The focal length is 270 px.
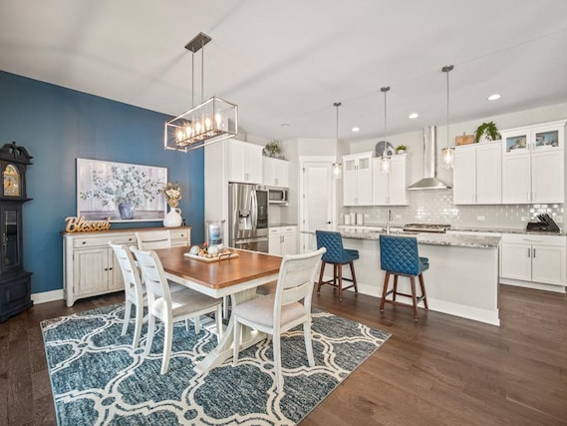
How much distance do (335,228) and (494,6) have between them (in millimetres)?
4614

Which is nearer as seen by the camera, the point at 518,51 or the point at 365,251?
the point at 518,51

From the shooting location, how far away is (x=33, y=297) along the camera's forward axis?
3.64 m

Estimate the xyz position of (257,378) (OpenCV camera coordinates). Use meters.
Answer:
(-0.18, 1.21, 2.00)

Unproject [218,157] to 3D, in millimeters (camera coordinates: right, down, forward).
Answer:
(-1142, -996, 4933)

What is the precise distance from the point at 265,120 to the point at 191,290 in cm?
350

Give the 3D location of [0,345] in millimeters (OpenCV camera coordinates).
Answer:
(-2535, 1192, 2586)

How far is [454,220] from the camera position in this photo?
16.8 feet

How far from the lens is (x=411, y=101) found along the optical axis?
404cm

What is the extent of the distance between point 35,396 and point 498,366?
3342mm

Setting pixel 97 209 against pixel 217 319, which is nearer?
pixel 217 319

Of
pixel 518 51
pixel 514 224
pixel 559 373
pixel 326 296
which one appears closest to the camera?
pixel 559 373

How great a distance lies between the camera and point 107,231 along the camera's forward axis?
3.80 meters

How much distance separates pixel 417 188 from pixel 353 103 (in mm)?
2103

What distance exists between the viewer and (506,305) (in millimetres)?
3346

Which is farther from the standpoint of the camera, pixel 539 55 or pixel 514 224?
pixel 514 224

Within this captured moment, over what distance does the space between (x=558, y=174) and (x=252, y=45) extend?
4753 millimetres

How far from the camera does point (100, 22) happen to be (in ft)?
8.09

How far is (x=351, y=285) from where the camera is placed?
3803 millimetres

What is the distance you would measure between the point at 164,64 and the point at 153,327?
108 inches

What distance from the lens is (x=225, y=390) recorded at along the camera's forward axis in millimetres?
1883

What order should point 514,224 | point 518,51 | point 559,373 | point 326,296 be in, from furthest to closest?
point 514,224, point 326,296, point 518,51, point 559,373

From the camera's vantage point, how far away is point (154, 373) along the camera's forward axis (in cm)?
209
